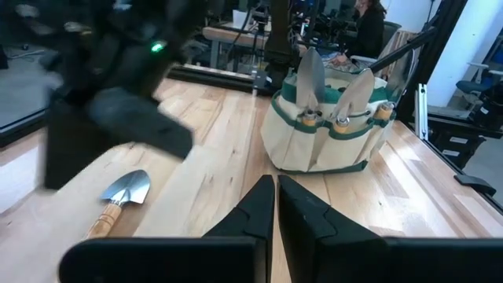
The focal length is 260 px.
Along the direction of approach, how far does the silver blade at 128,189 lie ahead of the tips in cm? Reply in plain English. Approximately 18.6 cm.
For the TCP to reach the outer handle at 100,229, what translation is needed in the TCP frame in cm? Reply in plain English. It needs 17.0 cm to the left, 11.7 cm down and 11.9 cm forward.
How far left/right must the TCP travel to sit in line with the silver blade at 128,189 in cm? Reply in plain English. Probably 16.9 cm to the left.
Tell me whether the silver blade at 128,189 is above or below the gripper axis in the wrist view, and how far. Give it in cm. Reply in plain English. Looks like 10.9 cm down.
